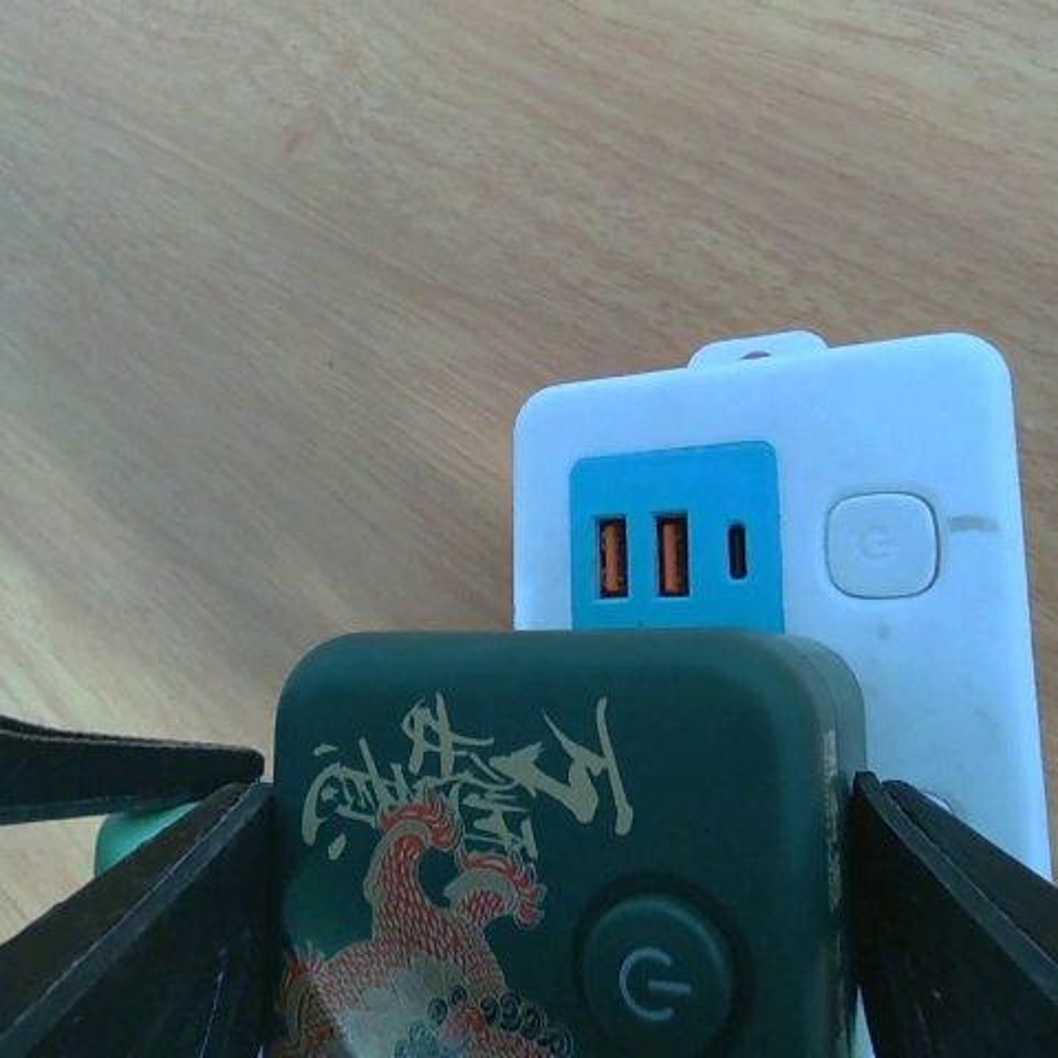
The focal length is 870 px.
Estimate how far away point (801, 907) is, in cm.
7.1
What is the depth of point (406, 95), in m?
0.21
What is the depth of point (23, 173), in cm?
26.0
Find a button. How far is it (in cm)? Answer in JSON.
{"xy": [660, 981], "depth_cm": 7.0}
